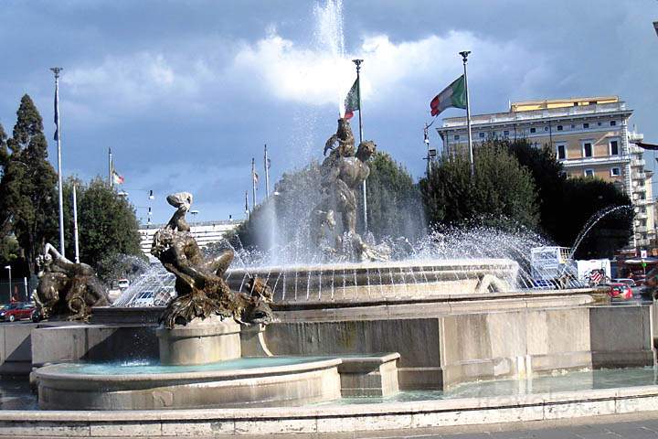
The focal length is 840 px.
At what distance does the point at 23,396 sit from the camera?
11859mm

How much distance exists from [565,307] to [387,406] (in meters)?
4.95

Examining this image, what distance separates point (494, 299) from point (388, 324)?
253cm

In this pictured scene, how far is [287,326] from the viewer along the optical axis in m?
11.3

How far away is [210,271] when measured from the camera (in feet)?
37.5

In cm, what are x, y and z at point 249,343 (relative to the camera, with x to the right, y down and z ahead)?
(-107, 168, 1138)

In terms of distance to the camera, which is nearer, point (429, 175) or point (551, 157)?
point (429, 175)

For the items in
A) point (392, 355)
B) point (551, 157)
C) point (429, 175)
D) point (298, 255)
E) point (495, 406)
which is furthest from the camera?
point (551, 157)

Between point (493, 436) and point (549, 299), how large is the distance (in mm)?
5911

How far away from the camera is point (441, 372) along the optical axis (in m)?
10.4

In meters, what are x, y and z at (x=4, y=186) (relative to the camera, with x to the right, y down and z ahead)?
(-20.90, -2.15, 54.09)

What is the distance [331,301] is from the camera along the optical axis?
469 inches

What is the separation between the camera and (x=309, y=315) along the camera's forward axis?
1202 cm

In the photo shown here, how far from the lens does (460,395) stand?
10.1m

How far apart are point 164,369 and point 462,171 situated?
119 feet

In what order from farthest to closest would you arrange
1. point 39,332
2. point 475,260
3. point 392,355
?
1. point 475,260
2. point 39,332
3. point 392,355

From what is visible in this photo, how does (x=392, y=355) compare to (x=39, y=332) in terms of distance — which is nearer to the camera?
(x=392, y=355)

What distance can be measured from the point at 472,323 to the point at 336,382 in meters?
2.15

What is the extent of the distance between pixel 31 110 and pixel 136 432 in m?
51.6

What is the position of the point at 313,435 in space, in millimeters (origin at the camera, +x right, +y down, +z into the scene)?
(-152, 2053, 7984)

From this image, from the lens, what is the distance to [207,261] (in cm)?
1153

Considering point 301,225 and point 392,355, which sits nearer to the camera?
point 392,355

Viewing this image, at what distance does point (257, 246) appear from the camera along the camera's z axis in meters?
54.4
